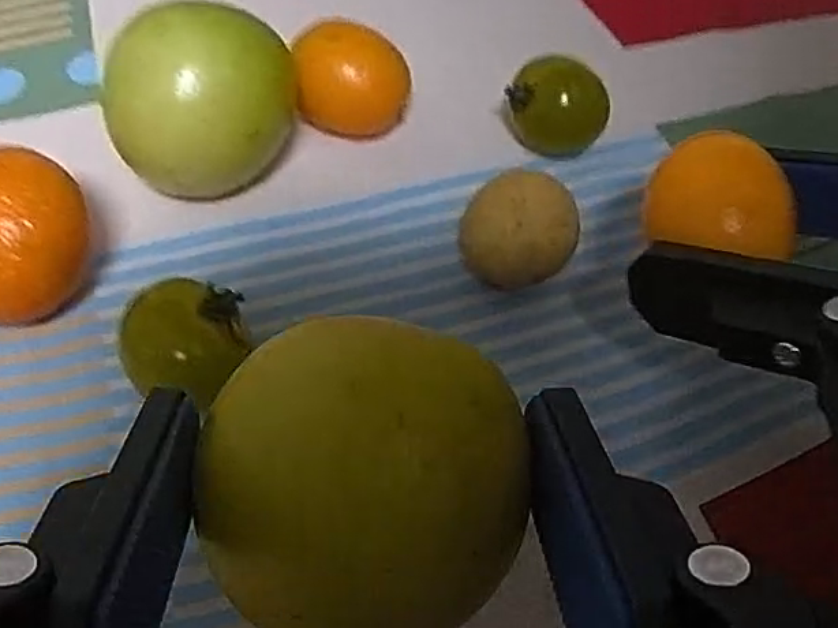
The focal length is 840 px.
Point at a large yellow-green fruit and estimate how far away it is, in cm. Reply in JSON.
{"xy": [366, 451], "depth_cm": 9.7}
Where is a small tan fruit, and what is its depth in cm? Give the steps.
Position in the image: (517, 223)
Edges: (474, 275), (563, 186)
Size in the image = √((563 − 474)² + (275 − 186)²) = 126 px
Actual size ≈ 3.0 cm
Depth = focal length × actual size / size in the image = 840 × 3.0 / 126 = 20.0 cm
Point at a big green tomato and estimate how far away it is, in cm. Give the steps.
Position in the image: (199, 82)
Edges: (198, 0), (198, 198)
Size in the image = 198 − 0 = 198 px
Actual size ≈ 4.9 cm
Depth = focal length × actual size / size in the image = 840 × 4.9 / 198 = 20.8 cm
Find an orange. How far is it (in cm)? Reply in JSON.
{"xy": [10, 217], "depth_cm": 17.1}
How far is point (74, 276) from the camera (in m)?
0.18
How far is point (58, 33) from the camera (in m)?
0.27
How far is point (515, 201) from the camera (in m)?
0.19
